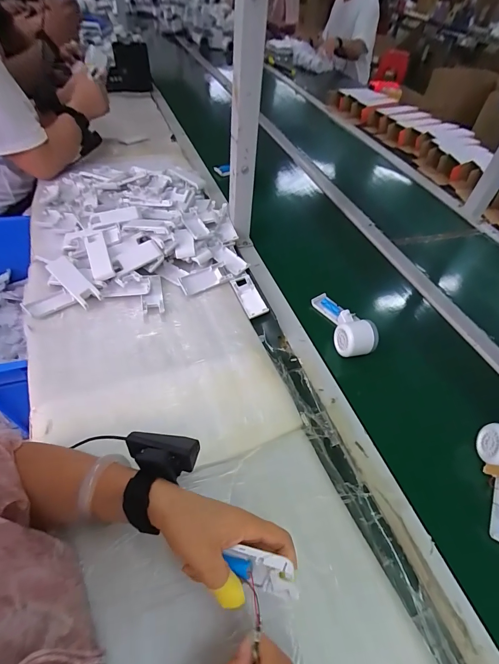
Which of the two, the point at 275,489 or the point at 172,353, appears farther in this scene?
the point at 172,353

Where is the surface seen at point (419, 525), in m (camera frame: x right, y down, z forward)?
(0.212, 0.245, 0.376)

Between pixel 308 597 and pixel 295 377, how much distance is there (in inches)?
11.80

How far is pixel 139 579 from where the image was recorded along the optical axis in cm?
31.1

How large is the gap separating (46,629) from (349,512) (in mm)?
321

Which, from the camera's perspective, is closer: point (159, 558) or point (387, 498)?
point (159, 558)

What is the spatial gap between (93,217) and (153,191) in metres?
0.16

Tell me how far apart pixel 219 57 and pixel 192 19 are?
8.68 inches

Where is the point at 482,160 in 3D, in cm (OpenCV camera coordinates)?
(82.9, -58.3, 129.1)

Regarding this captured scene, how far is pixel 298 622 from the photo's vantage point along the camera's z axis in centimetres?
29.7

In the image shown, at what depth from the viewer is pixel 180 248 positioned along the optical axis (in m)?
0.67

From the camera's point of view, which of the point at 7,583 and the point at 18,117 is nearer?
the point at 7,583

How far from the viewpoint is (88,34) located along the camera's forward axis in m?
1.73

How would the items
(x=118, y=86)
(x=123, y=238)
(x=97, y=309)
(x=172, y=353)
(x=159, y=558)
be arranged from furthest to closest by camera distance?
(x=118, y=86), (x=123, y=238), (x=97, y=309), (x=172, y=353), (x=159, y=558)

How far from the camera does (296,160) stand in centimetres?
123.3

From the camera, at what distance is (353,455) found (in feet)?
1.44

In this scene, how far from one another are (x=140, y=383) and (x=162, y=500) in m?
0.24

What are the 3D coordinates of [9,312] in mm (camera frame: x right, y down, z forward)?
(-630, -36, 891)

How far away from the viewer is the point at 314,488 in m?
0.40

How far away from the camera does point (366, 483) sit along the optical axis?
408 millimetres

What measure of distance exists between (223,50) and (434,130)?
1600 millimetres

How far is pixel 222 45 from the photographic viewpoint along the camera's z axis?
233.0 centimetres

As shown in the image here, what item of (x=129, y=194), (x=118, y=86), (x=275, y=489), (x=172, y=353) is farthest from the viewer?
(x=118, y=86)
